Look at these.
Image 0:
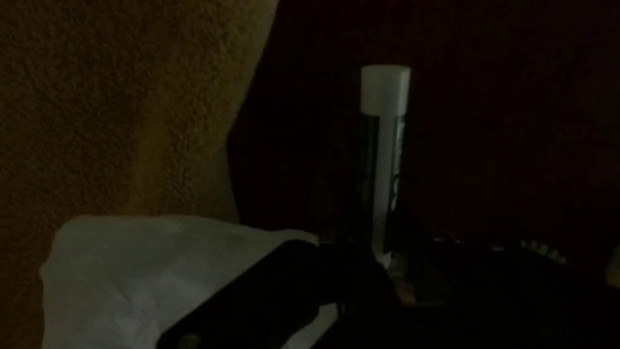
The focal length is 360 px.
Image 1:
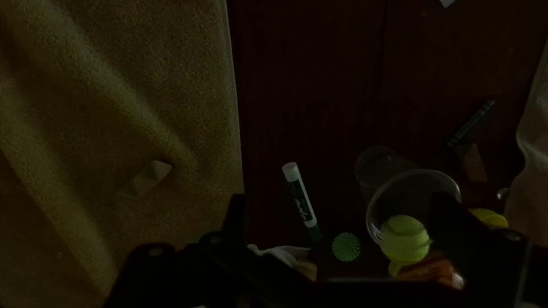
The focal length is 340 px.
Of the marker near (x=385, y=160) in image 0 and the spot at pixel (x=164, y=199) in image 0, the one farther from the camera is the spot at pixel (x=164, y=199) in image 0.
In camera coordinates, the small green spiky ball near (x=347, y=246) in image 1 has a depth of 45.6 centimeters.
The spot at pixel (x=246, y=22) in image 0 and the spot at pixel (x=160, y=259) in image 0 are 9.9 centimeters apart.
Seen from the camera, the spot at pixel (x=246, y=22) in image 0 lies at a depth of 13.0 centimeters.
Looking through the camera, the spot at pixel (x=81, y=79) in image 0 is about 13.9 centimeters away.
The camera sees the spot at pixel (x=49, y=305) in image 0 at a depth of 14.5 centimeters.
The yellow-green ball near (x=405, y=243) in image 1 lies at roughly 42.1 centimeters from the camera.
